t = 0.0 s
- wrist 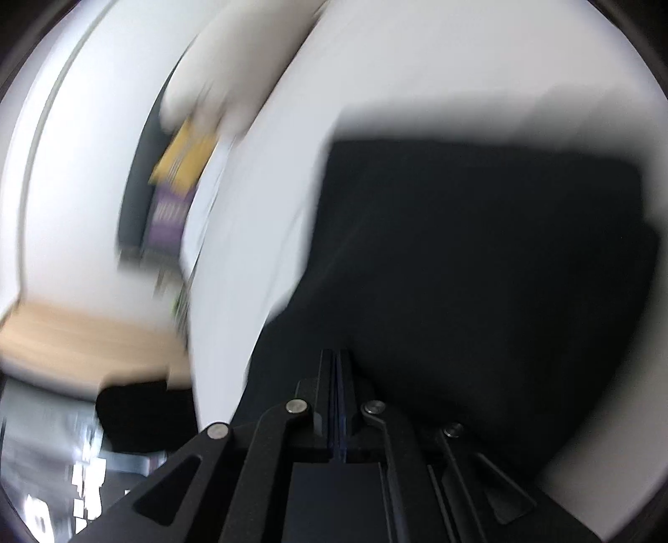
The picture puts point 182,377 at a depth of 1.6 metres.
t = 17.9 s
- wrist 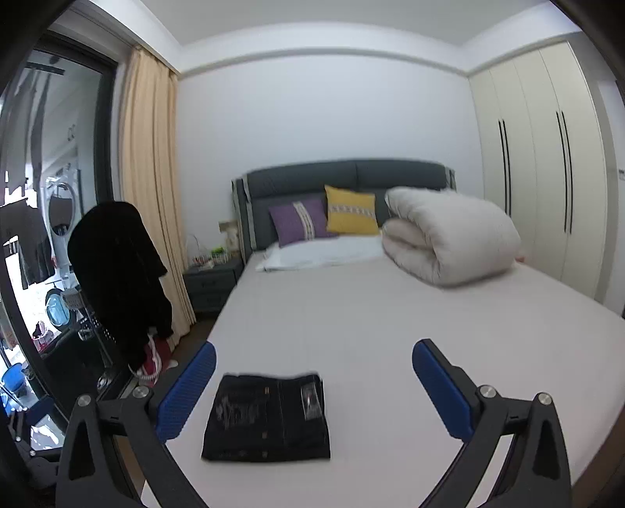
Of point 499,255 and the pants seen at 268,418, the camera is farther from point 499,255.
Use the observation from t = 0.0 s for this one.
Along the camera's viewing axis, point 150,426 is 1.0 metres out.
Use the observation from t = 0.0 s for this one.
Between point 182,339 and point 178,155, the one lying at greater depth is point 182,339.
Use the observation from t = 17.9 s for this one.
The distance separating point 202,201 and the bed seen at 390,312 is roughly 2.0 metres.
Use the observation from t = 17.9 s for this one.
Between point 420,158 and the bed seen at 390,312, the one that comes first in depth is the bed seen at 390,312.
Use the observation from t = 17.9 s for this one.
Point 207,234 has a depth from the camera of 2.2 metres.
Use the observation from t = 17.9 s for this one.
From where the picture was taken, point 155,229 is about 1.6 metres away.
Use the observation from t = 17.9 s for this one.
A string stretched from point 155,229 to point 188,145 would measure 0.9 metres.
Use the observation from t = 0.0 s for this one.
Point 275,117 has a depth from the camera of 0.6 metres.
